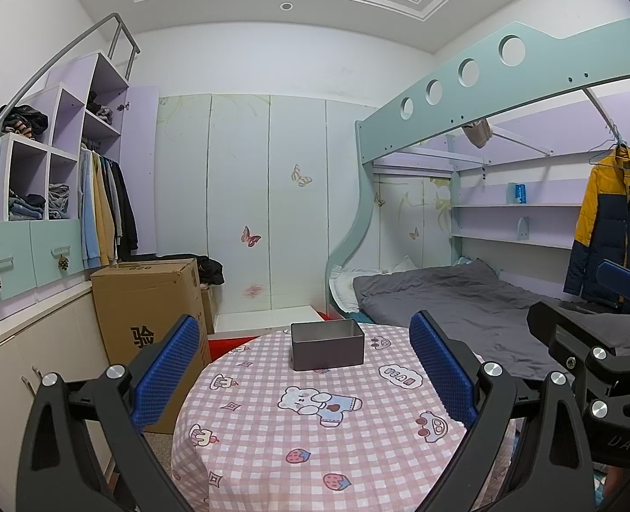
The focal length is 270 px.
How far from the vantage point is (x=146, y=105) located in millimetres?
1276

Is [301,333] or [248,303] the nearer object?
[301,333]

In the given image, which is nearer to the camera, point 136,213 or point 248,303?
point 136,213

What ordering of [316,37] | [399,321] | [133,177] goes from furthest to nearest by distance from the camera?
[316,37] > [133,177] > [399,321]

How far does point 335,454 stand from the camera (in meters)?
0.278

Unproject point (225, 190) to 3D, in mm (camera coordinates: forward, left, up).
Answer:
(1576, 556, 401)

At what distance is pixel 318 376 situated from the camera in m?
0.477

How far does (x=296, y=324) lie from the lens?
57.7 centimetres

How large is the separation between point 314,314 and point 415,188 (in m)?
1.207

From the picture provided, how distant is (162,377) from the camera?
0.076 m

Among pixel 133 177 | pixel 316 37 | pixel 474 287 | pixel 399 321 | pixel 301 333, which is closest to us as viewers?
pixel 301 333

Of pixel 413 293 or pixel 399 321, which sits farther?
pixel 413 293

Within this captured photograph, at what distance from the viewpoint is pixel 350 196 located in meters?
1.805

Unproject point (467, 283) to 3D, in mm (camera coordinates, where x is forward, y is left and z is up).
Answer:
(1537, -982, -190)

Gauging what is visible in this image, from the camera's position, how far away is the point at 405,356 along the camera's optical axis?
52.5 cm

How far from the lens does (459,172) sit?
78.24 inches

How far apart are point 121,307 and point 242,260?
88.6 centimetres

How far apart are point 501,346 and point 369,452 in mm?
834

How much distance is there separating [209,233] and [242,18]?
65.10 inches

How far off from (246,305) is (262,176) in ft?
2.730

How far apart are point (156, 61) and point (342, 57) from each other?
1413mm

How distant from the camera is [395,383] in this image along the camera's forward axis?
0.433m

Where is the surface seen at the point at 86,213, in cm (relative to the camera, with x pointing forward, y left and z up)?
(87.6, 101.7, 17.1)
